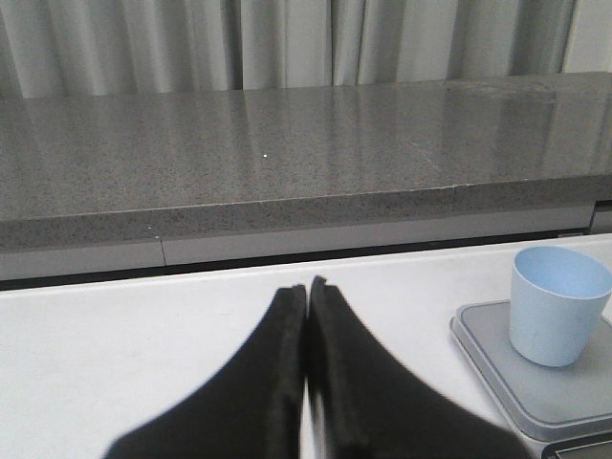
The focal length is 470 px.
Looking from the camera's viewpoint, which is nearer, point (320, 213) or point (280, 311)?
point (280, 311)

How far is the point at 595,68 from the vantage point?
1.20m

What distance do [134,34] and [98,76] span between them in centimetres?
11.9

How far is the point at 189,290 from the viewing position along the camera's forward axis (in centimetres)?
55.9

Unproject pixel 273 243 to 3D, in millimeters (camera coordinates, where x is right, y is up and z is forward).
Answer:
(-42, -45, 597)

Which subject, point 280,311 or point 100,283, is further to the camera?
point 100,283

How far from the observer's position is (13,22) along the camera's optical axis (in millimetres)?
940

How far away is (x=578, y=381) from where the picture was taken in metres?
0.39

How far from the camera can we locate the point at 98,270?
57.7 cm

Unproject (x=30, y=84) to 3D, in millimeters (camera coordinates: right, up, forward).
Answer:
(-589, 263, 1006)

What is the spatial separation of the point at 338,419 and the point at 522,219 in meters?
0.65

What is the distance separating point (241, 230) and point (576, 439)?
0.39 metres

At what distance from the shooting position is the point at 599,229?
2.228 feet

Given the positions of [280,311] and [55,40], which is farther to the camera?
[55,40]

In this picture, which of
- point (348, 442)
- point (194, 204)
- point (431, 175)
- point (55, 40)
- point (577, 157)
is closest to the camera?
point (348, 442)

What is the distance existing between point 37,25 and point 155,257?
0.69 meters

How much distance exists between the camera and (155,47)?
1.02 metres

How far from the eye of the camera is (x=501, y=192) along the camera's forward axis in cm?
60.8

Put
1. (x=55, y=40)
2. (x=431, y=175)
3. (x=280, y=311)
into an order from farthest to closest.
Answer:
(x=55, y=40), (x=431, y=175), (x=280, y=311)

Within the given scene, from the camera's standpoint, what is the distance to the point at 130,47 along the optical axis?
3.431ft

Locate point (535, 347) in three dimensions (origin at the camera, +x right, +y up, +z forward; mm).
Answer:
(190, -115, 391)

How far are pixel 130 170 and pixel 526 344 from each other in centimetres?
52.6

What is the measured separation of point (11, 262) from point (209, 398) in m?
0.59
